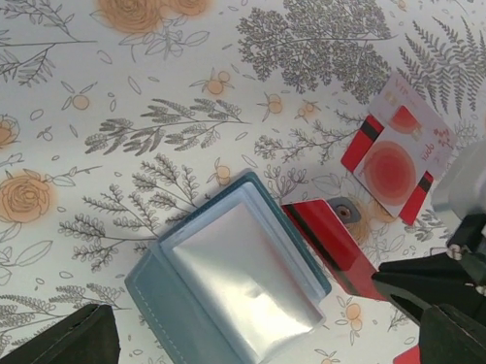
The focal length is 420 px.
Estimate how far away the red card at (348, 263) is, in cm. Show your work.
Physical size ≈ 8.3 cm
Opposite edges: (302, 202), (375, 299)
Size in pixels = √((375 - 302)² + (299 - 202)²) = 121 px
Depth = focal length · physical size / size in pixels = 420 · 8.3 / 121 = 28.8 cm
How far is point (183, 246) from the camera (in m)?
0.253
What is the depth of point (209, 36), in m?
0.299
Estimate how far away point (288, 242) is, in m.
0.277
